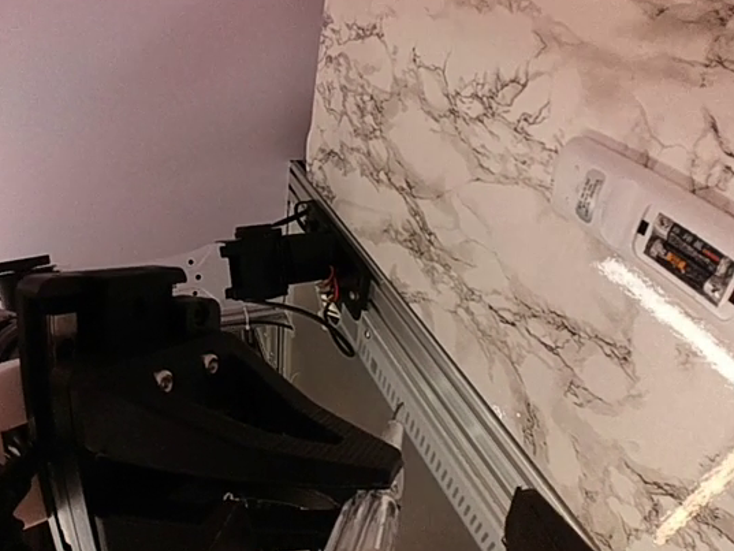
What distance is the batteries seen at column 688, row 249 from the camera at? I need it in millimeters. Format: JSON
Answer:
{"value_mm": 171}
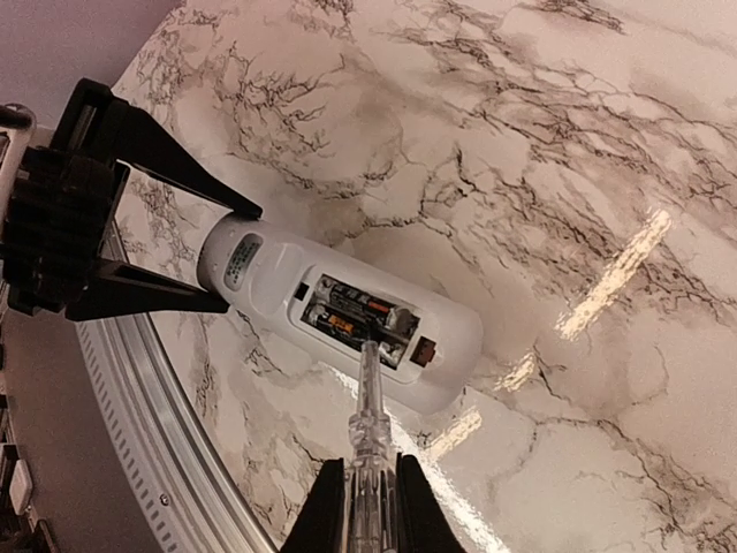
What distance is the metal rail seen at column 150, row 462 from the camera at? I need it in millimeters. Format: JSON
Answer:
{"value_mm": 279}
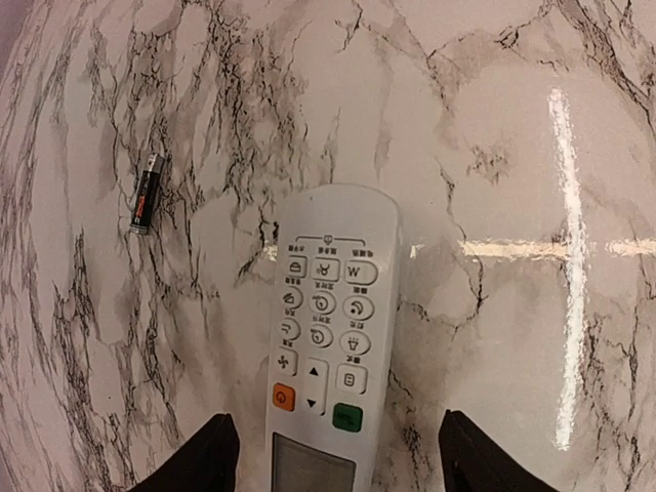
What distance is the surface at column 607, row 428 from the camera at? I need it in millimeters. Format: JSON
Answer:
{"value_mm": 98}
